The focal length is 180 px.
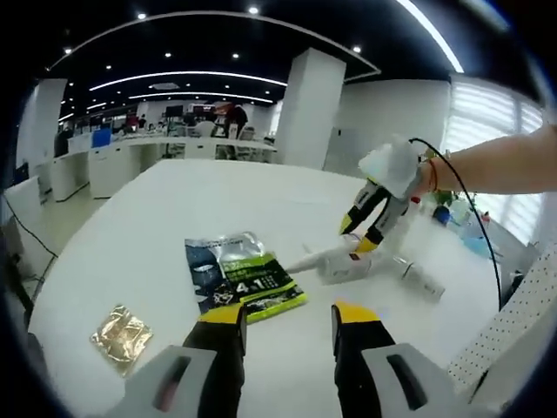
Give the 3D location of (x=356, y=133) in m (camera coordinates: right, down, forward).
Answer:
(1.283, -1.599, 2.936)

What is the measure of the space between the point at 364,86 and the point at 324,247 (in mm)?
3782

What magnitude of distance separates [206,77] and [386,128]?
4.78m

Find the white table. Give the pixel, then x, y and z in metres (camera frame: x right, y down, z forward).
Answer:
[157, 218], at (-0.249, -0.006, 0.292)

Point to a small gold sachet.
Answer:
[119,333]

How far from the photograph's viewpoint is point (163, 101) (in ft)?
12.86

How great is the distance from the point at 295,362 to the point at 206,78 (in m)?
6.02

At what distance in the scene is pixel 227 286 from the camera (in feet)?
0.64

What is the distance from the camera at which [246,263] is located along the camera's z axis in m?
0.24

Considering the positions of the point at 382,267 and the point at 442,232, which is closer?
the point at 382,267

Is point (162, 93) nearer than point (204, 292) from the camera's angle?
No

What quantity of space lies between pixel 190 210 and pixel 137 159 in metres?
2.59

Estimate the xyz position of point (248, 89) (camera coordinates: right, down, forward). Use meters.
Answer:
(-1.173, -4.080, 4.565)

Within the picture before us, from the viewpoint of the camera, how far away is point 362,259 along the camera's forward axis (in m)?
0.27

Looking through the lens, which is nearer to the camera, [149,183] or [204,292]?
[204,292]

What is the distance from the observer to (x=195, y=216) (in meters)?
0.33

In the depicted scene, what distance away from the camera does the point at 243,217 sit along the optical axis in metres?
0.36

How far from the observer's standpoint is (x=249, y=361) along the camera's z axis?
124 mm

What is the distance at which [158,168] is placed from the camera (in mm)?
604
